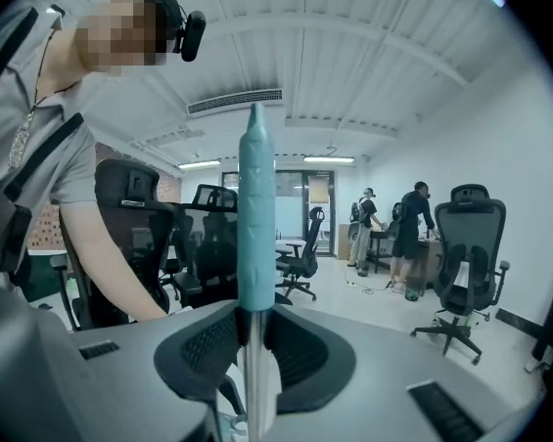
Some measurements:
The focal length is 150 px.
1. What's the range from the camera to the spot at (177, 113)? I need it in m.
1.916
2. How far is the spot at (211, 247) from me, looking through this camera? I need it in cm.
89.9
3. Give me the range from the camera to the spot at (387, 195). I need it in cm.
289.2
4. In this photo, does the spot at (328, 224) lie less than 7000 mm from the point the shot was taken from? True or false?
true
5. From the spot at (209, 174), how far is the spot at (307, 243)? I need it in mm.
3873
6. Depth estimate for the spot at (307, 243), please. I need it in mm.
1662
